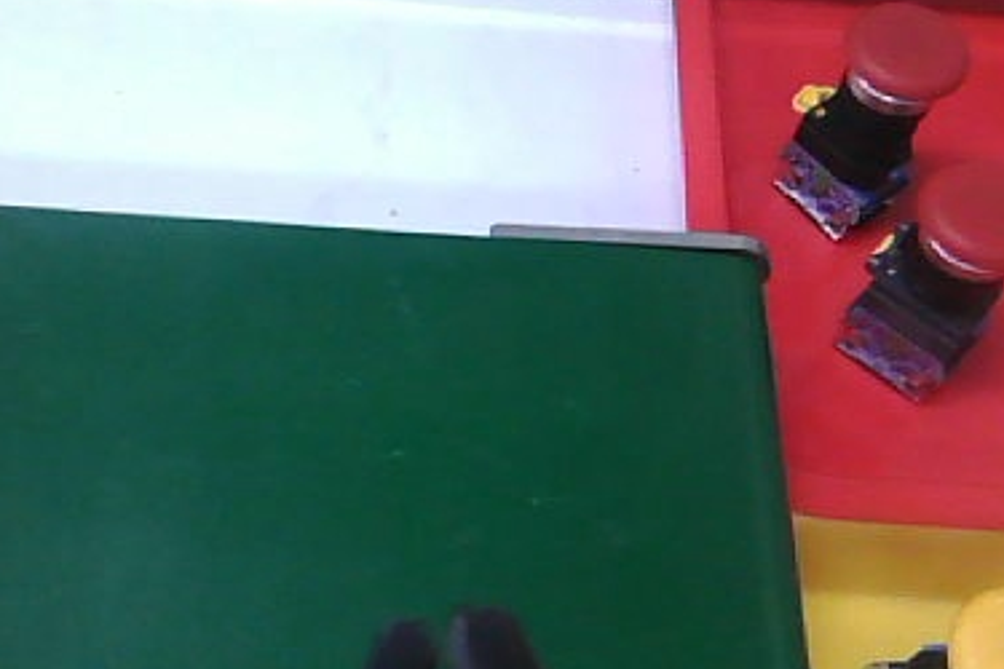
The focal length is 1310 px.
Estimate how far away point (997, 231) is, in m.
0.368
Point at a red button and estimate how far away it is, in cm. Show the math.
Location: (908, 49)
Edge pixels: (853, 25), (963, 80)
Apparent size = √((963 − 853)² + (80 − 25)²) = 123 px
Physical size ≈ 3.7 cm
Distance from the camera = focal length × physical size / apparent size = 1310 × 3.7 / 123 = 39.4 cm
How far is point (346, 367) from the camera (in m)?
0.341
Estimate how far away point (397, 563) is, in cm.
31.6
